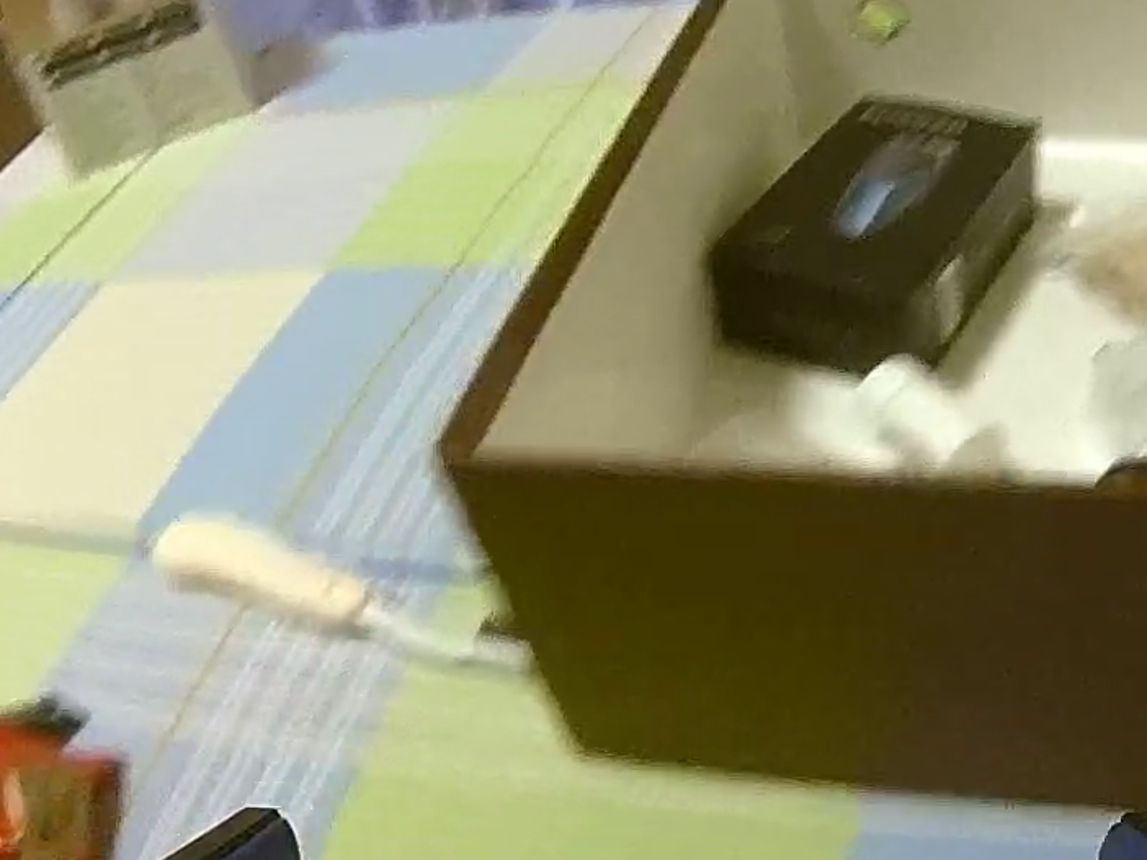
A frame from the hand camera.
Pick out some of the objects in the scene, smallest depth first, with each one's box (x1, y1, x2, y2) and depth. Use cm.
1. white handled tool: [152, 515, 528, 670]; 41.3 cm
2. black small box: [709, 98, 1036, 373]; 41.6 cm

